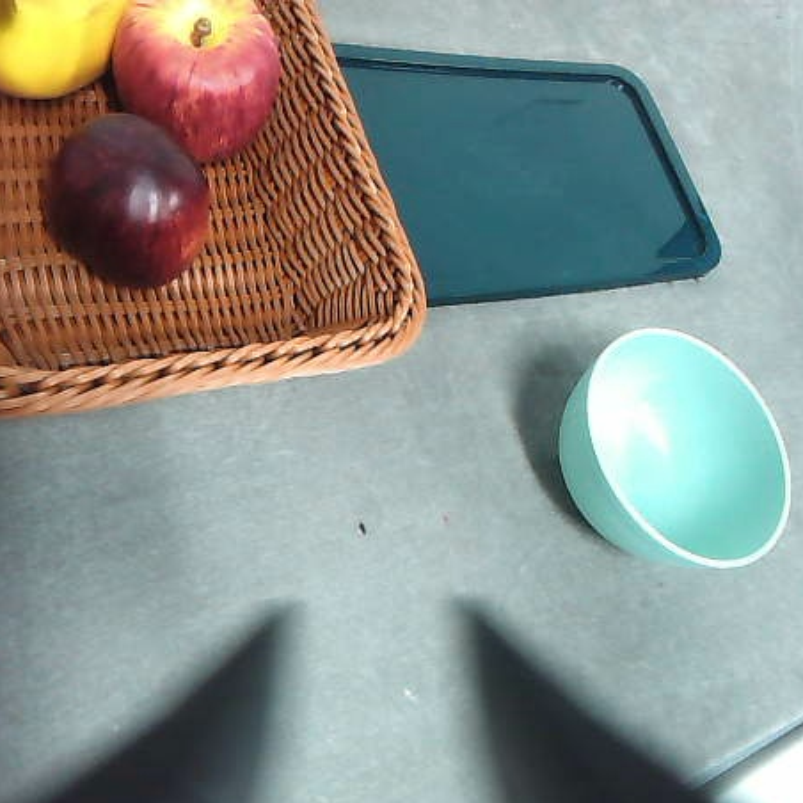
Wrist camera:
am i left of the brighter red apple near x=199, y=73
no
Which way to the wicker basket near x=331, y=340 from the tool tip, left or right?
left
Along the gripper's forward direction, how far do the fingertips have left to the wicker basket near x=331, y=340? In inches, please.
7.9
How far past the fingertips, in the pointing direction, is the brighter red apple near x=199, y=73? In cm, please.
24.7
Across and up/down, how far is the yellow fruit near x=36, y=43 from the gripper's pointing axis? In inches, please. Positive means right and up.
(-5.1, 3.9)
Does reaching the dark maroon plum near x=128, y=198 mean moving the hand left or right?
left
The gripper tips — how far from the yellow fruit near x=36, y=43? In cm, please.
28.1
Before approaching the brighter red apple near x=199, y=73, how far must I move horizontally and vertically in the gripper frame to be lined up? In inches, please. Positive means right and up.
(-2.8, 3.5)
